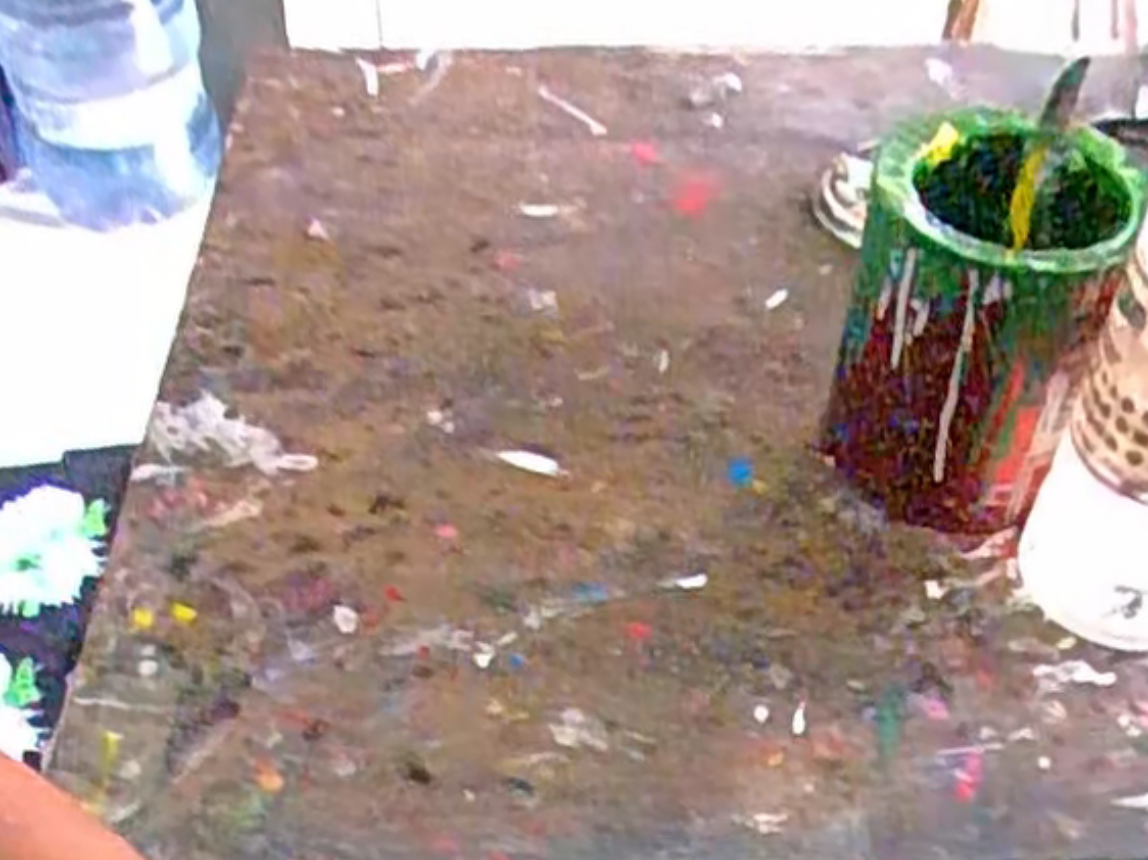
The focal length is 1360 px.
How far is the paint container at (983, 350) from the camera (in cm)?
57.5
